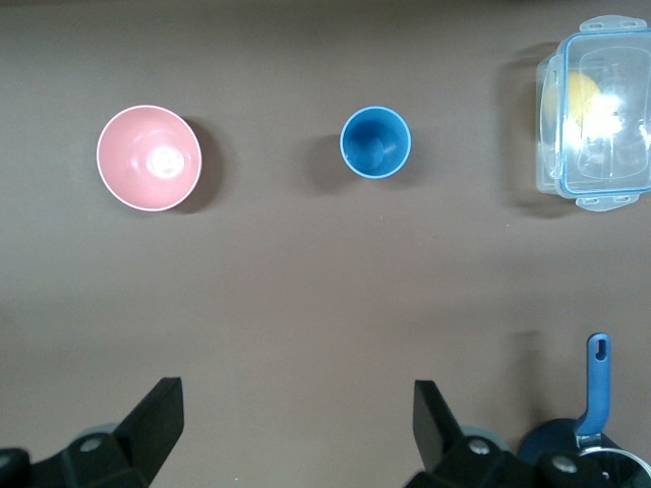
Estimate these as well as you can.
Across, is the bowl at pixel <148, 147> bigger than 8 centimeters?
[1] No
[2] Yes
-> [2]
What's the camera's distance to the bowl at pixel <148, 147>?
[1] 54.7 centimeters
[2] 35.2 centimeters
[3] 84.8 centimeters
-> [1]
